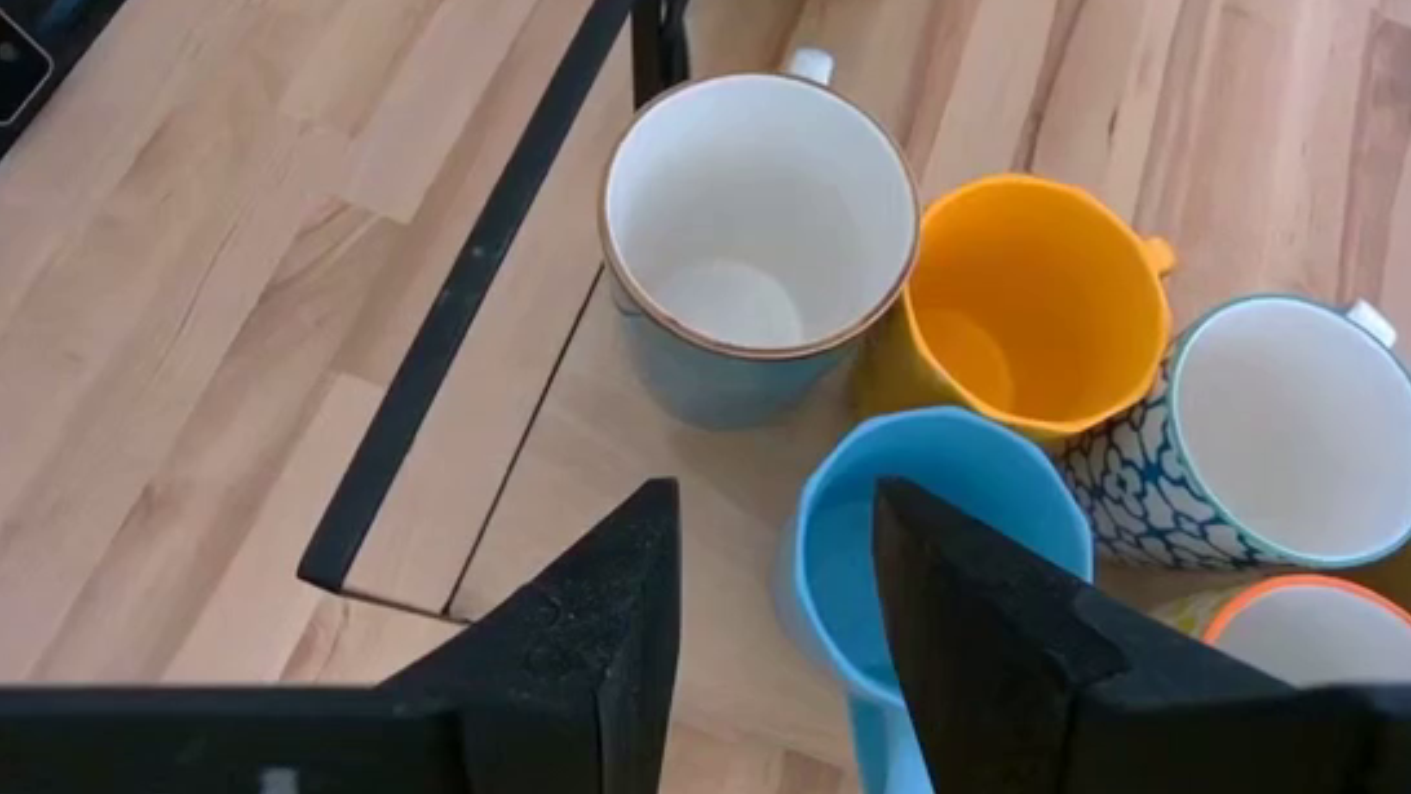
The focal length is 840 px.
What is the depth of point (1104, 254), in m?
0.287
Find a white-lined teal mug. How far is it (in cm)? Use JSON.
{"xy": [1262, 466], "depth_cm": 25.0}
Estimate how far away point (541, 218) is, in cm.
42.0
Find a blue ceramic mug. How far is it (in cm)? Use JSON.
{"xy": [761, 205], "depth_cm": 29.1}
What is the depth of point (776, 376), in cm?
25.2
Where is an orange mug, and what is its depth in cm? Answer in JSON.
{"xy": [1019, 337], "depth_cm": 34.1}
